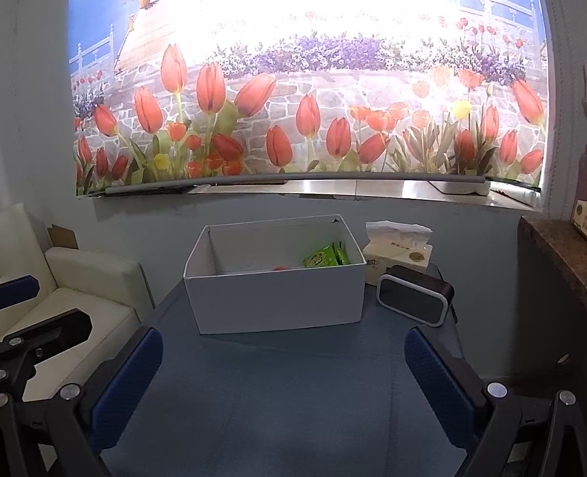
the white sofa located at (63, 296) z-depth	99cm
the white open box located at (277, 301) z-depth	46cm
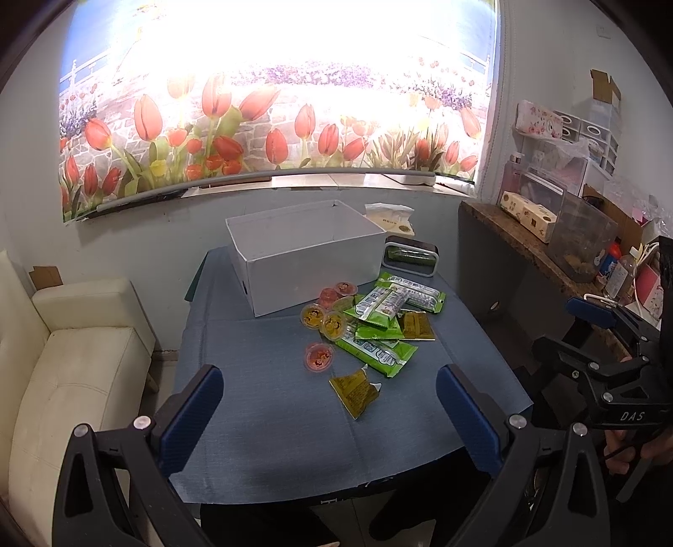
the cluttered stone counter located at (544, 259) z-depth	53cm
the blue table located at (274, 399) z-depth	34cm
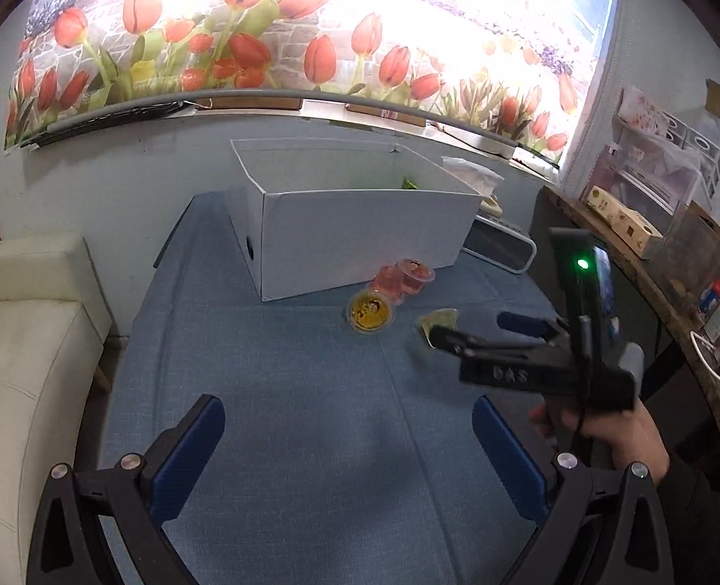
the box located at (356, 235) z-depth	30cm
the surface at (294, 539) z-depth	15cm
